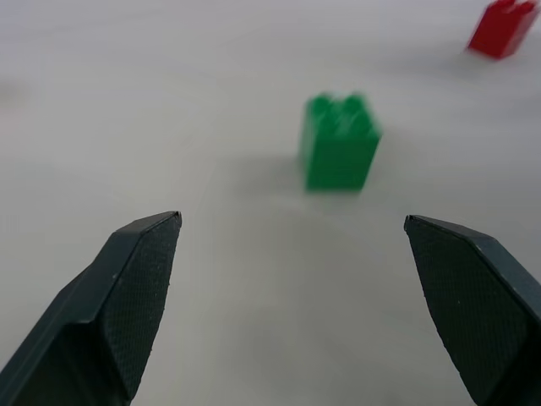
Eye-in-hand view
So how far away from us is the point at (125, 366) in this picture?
64 mm.

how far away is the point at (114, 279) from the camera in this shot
62 mm.

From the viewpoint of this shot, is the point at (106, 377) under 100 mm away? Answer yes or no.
Yes.

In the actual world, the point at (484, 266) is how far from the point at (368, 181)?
137 mm.

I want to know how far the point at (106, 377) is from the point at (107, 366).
4 mm.

